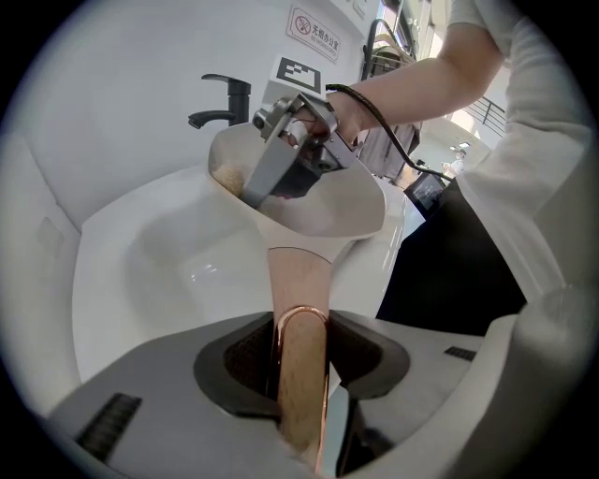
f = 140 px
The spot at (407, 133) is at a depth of 52.8 cm.
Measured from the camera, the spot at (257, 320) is 7.5 cm away.
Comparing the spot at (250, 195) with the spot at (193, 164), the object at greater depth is the spot at (193, 164).
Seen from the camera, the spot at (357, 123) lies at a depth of 15.6 cm.
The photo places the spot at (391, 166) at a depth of 69.3 cm.
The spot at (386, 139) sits 62.2 cm from the camera.
